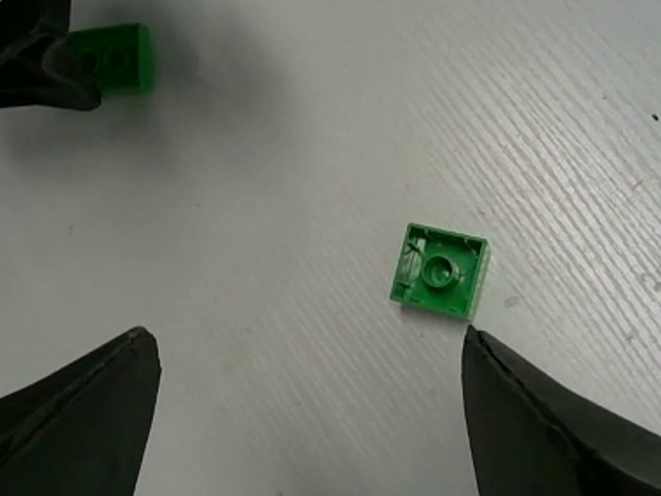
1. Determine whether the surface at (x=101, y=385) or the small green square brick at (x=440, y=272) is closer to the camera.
The surface at (x=101, y=385) sits closer.
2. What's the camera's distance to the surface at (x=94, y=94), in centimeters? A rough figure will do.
It's about 33 cm away.
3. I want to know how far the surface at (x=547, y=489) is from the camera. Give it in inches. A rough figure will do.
Estimated at 4 in.
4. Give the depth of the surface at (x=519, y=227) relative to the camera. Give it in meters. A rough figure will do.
Estimated at 0.28 m.
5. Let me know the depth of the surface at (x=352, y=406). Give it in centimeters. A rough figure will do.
I'd say 29 cm.
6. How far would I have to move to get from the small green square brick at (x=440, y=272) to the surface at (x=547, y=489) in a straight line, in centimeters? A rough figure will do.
18 cm
